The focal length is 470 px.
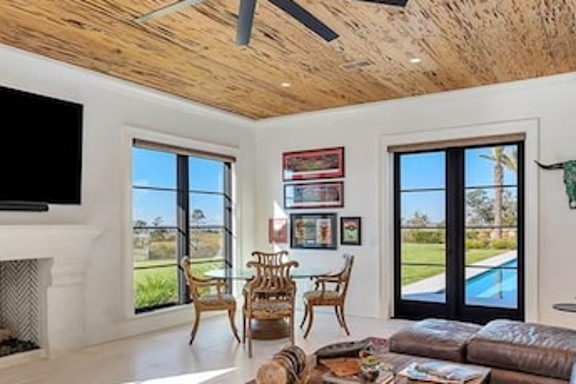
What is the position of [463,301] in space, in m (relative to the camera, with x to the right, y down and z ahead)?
(2.10, 1.31, 5.34)

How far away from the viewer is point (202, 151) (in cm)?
620

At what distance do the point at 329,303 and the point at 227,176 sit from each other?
8.43 ft

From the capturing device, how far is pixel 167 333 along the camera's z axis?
5.34m

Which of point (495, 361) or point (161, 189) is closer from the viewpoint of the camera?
point (495, 361)

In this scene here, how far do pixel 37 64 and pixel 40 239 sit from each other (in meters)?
1.61

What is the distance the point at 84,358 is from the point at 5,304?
1055 millimetres

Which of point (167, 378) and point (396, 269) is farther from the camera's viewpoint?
point (396, 269)

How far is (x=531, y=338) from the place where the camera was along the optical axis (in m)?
2.98

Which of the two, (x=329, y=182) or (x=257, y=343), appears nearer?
(x=257, y=343)

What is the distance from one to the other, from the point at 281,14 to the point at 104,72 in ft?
7.79

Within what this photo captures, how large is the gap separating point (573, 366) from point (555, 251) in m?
2.39

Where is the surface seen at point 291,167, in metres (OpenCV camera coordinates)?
(0.07, -0.32, 6.70)

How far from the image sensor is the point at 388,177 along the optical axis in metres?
5.90

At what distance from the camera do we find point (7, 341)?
4.63 metres

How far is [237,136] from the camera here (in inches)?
267

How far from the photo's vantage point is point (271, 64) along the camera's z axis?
457 centimetres

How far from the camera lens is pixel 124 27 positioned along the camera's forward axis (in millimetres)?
3887

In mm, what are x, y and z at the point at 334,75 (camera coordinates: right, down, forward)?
(498, -1164, 4891)

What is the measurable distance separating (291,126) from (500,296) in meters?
3.57

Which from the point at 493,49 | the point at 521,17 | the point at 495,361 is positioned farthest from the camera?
the point at 493,49

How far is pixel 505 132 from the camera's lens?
16.7 feet

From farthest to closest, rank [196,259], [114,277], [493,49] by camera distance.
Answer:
[196,259], [114,277], [493,49]
